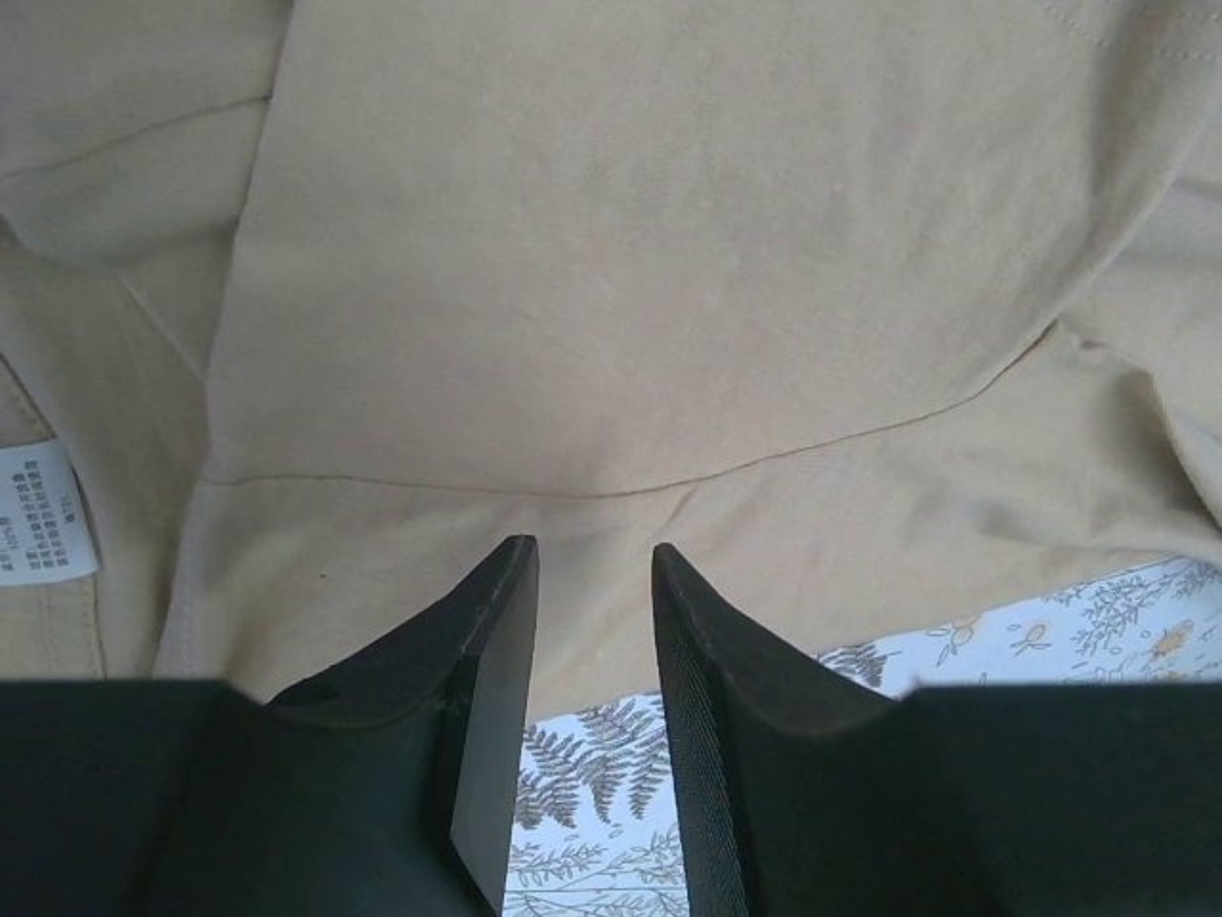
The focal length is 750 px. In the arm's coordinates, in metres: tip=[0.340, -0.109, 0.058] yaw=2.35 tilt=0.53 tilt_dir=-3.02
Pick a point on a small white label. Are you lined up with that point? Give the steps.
Small white label: pixel (44, 530)
Where the gripper would land: (554, 498)
Gap right in the image ~ -0.104 m
Gap up in the image ~ 0.004 m
Image right, in the arm's axes = (cos(yaw), sin(yaw)) = (cos(2.35), sin(2.35)) = (-0.703, 0.711)
Image up, in the arm's axes = (-sin(yaw), cos(yaw)) = (-0.711, -0.703)
Move = gap right * image right + gap up * image up = -0.104 * (-0.703, 0.711) + 0.004 * (-0.711, -0.703) = (0.070, -0.077) m
New position = tip + move = (0.340, -0.109) + (0.070, -0.077) = (0.410, -0.186) m
Distance to move = sqrt(0.070**2 + (-0.077)**2) = 0.104 m
Lined up (within 0.02 m)? 0.104 >= 0.02, so no
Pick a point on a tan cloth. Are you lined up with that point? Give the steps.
Tan cloth: pixel (821, 295)
Where the gripper would land: (554, 498)
Gap right in the image ~ 0.061 m
Gap up in the image ~ 0.042 m
Image right, in the arm's axes = (cos(yaw), sin(yaw)) = (cos(2.35), sin(2.35)) = (-0.703, 0.711)
Image up, in the arm's axes = (-sin(yaw), cos(yaw)) = (-0.711, -0.703)
Move = gap right * image right + gap up * image up = 0.061 * (-0.703, 0.711) + 0.042 * (-0.711, -0.703) = (-0.073, 0.014) m
New position = tip + move = (0.340, -0.109) + (-0.073, 0.014) = (0.267, -0.095) m
Distance to move = sqrt((-0.073)**2 + 0.014**2) = 0.074 m
Lined up (within 0.02 m)? 0.074 >= 0.02, so no
